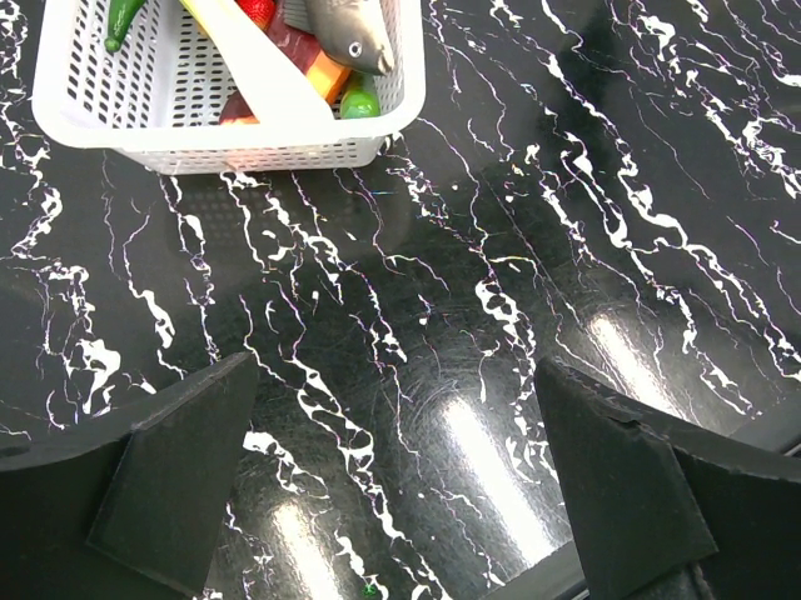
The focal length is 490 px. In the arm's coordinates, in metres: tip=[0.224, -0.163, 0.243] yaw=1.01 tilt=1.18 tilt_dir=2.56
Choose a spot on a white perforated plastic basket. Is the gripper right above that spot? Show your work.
White perforated plastic basket: at (148, 100)
Going straight down, the gripper lands at: (386, 424)
Offset right in the picture: about -0.217 m
Offset up in the picture: about 0.276 m
Picture right, in the arm's axes = (cos(yaw), sin(yaw)) = (cos(1.01), sin(1.01)) = (0.532, 0.847)
Picture up, in the arm's axes = (-sin(yaw), cos(yaw)) = (-0.847, 0.532)
Move = offset right * picture right + offset up * picture up = -0.217 * (0.532, 0.847) + 0.276 * (-0.847, 0.532) = (-0.349, -0.037) m
Goal = tip + move = (0.224, -0.163) + (-0.349, -0.037) = (-0.125, -0.200) m
Length of the move = sqrt((-0.349)^2 + (-0.037)^2) = 0.351 m
Lined up (within 0.02 m)? 0.351 >= 0.02, so no
